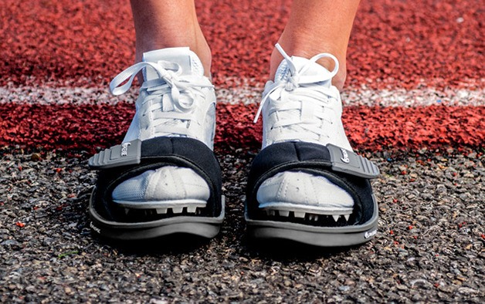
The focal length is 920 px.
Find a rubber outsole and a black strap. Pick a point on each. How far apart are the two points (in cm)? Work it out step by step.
Rubber outsole: at (155, 226), depth ≈ 83.2 cm
Black strap: at (154, 159), depth ≈ 86.2 cm
Gap across the image ≈ 6.1 cm
Depth gap = 86.2 - 83.2 = 3.0 cm
Distance = sqrt(gap across the image^2 + depth gap^2) = sqrt(6.1^2 + 3.0^2) = 6.8 cm
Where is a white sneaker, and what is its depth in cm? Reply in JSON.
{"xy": [309, 123], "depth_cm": 92.0}
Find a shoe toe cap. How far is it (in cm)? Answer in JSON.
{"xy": [163, 186], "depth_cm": 84.0}
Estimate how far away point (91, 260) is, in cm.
84.1
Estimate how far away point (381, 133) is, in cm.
109.6
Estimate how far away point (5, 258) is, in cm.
84.0
